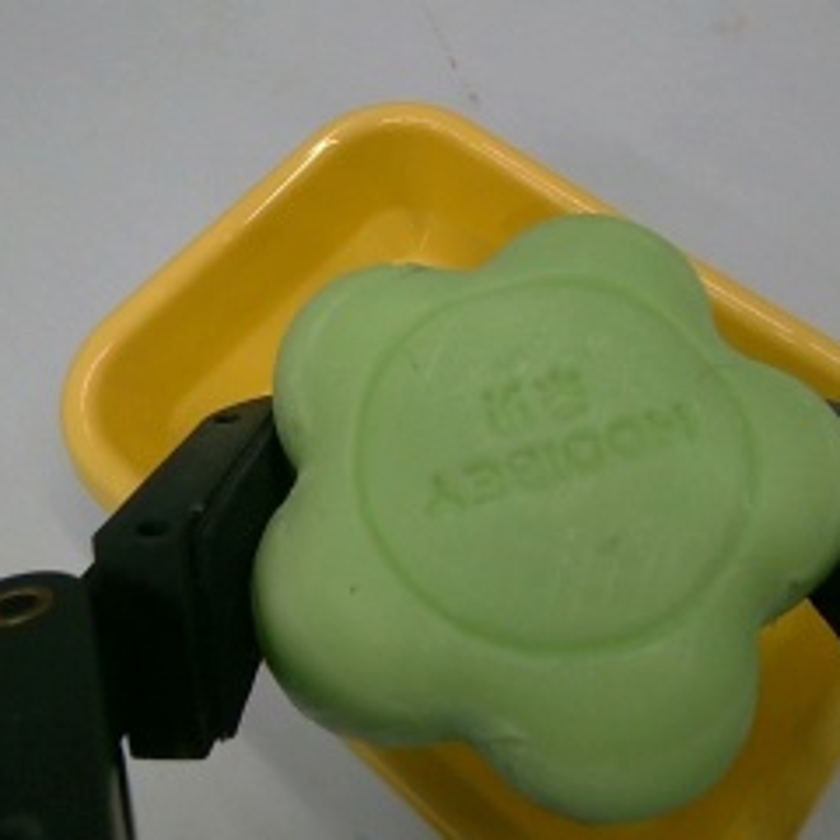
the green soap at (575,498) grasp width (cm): 5
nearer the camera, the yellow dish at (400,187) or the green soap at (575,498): green soap
